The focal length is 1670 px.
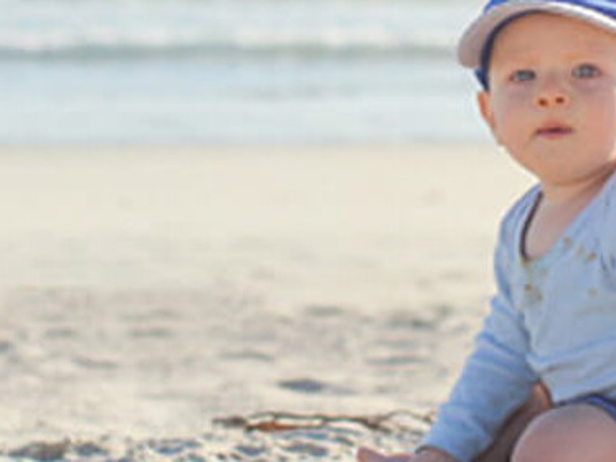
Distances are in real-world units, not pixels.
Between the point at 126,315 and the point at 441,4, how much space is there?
11.7 m

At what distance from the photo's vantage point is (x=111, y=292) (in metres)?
5.74

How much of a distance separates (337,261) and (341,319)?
922 millimetres

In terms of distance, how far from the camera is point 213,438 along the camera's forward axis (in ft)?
12.6

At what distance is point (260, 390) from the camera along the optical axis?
4513mm

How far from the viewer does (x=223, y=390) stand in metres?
4.53

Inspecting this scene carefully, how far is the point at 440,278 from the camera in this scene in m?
5.97

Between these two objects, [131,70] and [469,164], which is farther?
[131,70]

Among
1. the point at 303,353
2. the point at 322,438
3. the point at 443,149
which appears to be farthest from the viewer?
the point at 443,149

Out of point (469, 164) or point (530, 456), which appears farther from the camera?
point (469, 164)

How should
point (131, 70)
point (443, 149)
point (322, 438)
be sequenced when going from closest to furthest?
point (322, 438) → point (443, 149) → point (131, 70)

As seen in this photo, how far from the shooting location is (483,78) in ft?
10.2

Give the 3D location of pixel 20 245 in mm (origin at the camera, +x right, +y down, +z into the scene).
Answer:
(-1130, 55, 6566)

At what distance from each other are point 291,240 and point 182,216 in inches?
27.7

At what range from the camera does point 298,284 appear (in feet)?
19.2

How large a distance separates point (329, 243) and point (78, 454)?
293 centimetres

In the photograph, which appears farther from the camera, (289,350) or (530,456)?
(289,350)

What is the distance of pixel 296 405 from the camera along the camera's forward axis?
4329mm

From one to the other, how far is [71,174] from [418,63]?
4892 millimetres

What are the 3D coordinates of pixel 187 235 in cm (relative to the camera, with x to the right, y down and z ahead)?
(-49, 2, 675)

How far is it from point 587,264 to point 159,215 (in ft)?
14.3

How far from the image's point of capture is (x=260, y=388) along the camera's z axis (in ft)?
14.9

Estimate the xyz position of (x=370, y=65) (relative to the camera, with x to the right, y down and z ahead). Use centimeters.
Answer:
(47, -125, 1254)
